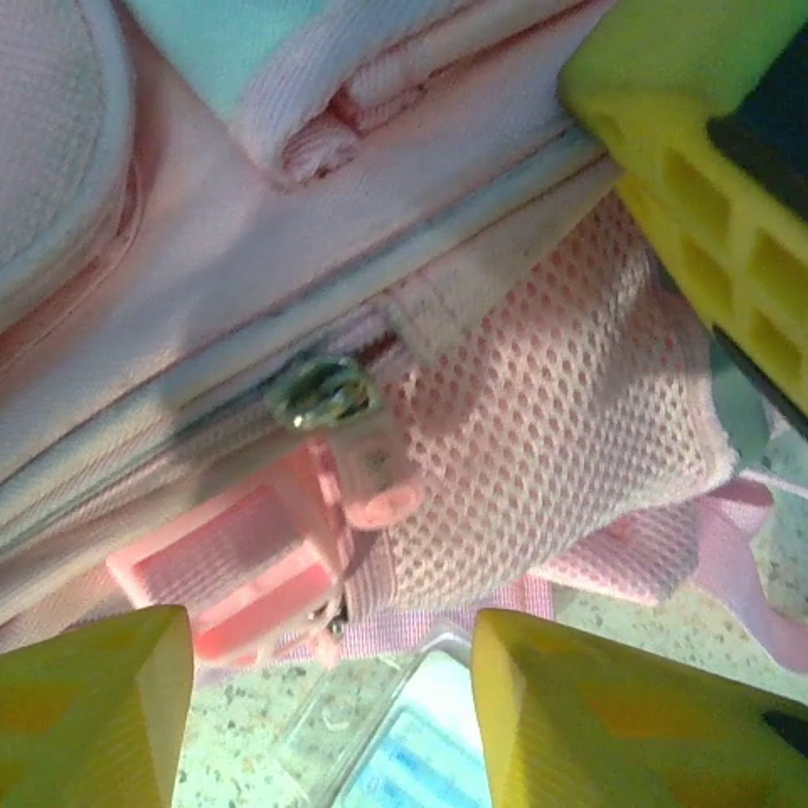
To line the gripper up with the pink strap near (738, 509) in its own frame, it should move 13.6 cm to the right and 5.7 cm down.
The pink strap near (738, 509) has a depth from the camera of 21.7 cm.
